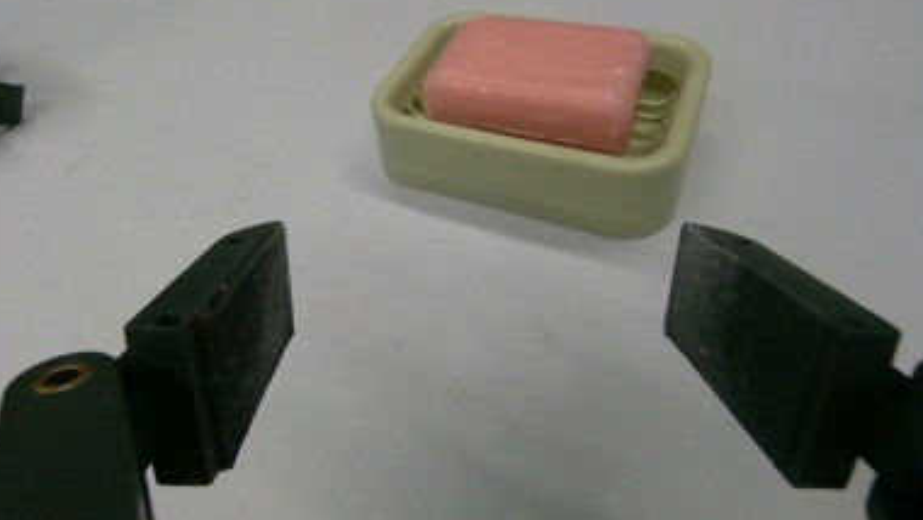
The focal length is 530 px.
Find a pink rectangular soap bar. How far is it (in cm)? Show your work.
Location: (533, 78)
Opposite edges: (441, 57), (636, 95)
Apparent size = sqrt((636 - 441)^2 + (95 - 57)^2) = 199 px
True size: about 7.3 cm
Depth = focal length * true size / apparent size = 530 * 7.3 / 199 = 19.4 cm
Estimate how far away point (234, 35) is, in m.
0.333
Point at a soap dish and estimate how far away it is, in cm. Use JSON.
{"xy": [598, 193], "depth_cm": 18.2}
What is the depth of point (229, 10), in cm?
35.5
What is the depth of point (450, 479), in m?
0.150
